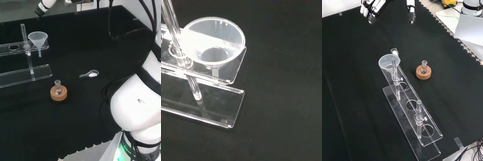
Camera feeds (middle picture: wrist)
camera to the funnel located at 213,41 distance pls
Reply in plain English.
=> From where the picture was taken, the funnel located at 213,41 is about 331 millimeters away.
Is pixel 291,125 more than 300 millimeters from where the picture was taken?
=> yes
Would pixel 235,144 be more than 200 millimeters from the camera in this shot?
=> yes
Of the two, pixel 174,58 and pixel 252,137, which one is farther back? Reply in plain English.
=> Measured from the camera, the farther of pixel 174,58 and pixel 252,137 is pixel 252,137.
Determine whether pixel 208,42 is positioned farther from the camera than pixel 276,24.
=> no
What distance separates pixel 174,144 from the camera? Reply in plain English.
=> The depth at pixel 174,144 is 424 millimeters.
